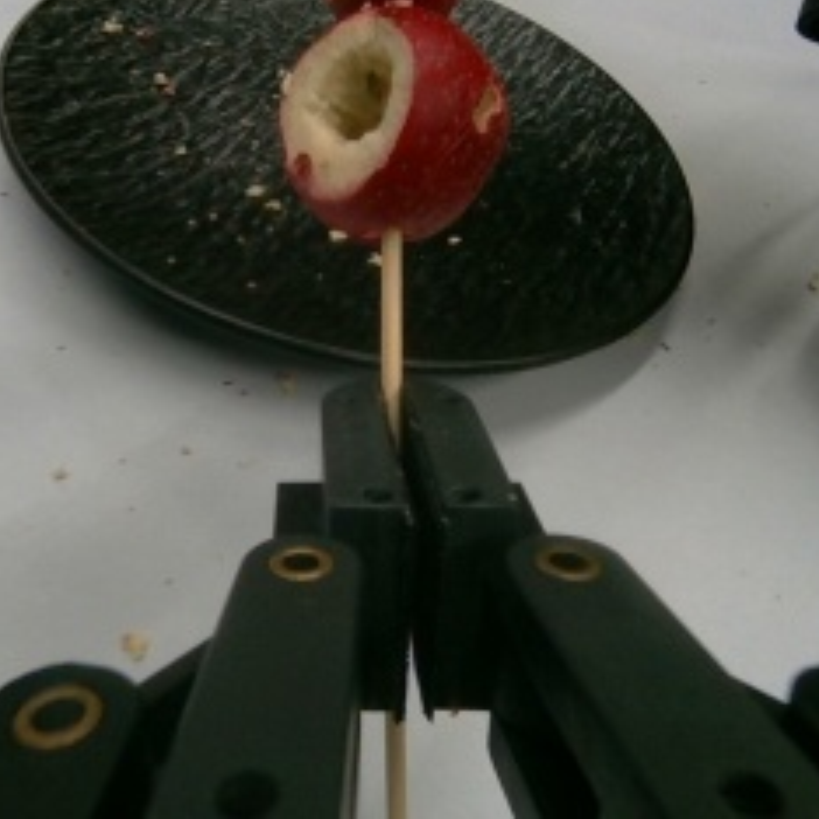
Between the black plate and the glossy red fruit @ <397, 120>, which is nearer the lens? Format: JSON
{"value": "glossy red fruit"}
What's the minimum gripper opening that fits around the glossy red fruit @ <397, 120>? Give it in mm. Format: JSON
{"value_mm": 27}
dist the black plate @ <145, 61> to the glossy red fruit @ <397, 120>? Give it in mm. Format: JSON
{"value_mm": 178}
